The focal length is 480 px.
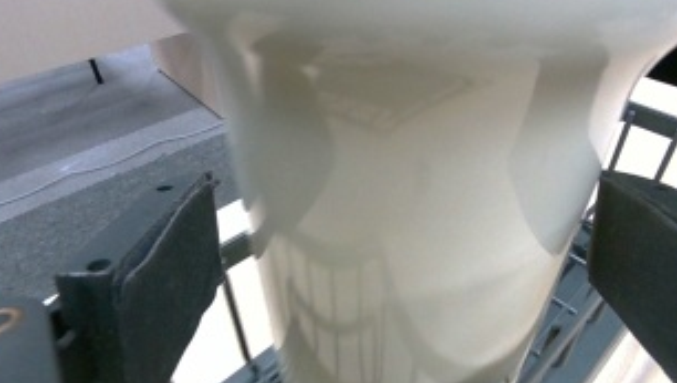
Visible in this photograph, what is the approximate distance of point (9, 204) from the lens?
1.372m

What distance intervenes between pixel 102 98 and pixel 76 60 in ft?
1.786

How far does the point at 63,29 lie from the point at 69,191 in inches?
17.66

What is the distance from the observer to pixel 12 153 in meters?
1.560

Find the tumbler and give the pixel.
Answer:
(417, 229)

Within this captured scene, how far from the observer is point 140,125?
1680mm

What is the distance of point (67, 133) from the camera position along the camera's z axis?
1.643 metres

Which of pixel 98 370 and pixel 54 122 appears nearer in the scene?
pixel 98 370

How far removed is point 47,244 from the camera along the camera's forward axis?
1.247m

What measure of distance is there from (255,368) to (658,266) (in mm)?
157

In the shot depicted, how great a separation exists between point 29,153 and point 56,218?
0.374 meters

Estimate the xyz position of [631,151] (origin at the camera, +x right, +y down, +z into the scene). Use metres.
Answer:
(0.229, -0.031, 0.359)

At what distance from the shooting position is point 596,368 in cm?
21.9

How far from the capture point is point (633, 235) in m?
0.083

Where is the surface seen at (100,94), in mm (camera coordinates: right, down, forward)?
(-902, -373, 1854)

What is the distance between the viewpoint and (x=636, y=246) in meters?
0.082

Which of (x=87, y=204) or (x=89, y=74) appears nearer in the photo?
(x=87, y=204)

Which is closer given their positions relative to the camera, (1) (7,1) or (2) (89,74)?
(1) (7,1)
